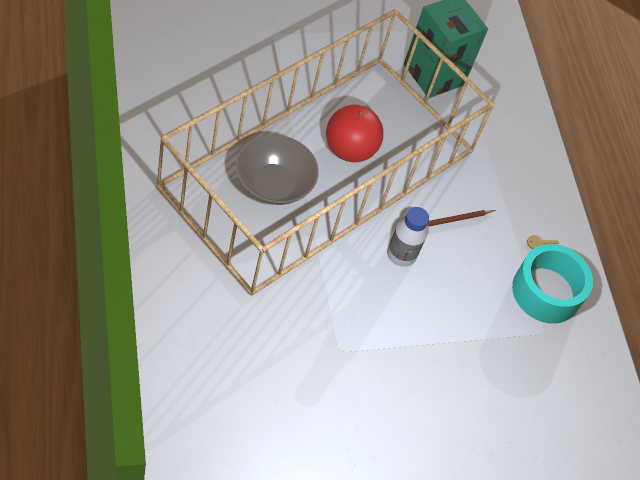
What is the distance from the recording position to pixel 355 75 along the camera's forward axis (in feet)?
5.716

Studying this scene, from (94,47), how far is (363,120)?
690 millimetres

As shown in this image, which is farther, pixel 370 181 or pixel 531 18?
pixel 531 18

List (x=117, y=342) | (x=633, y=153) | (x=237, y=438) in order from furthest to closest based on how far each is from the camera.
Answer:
(x=633, y=153)
(x=237, y=438)
(x=117, y=342)

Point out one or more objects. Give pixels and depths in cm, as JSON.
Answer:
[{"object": "bottle", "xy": [409, 237], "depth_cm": 152.4}, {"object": "bowl", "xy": [277, 169], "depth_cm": 162.8}]

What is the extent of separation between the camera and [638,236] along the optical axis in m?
2.532

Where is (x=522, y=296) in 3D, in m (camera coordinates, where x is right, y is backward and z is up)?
(0.273, -1.562, -0.076)

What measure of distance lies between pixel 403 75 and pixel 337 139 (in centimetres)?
19.5

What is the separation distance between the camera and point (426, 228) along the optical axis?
5.014 feet

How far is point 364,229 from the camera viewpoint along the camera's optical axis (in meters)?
1.603

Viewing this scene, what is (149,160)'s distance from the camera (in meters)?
1.605

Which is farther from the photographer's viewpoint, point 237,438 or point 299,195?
point 299,195

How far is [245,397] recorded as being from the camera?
4.722 ft

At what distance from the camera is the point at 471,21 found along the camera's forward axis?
167.0 centimetres

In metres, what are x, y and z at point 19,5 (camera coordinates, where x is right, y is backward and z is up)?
(-0.672, -2.589, 0.524)

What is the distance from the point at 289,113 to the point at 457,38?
0.865 ft

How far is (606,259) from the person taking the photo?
248.4 cm

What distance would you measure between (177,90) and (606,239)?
1.196 m
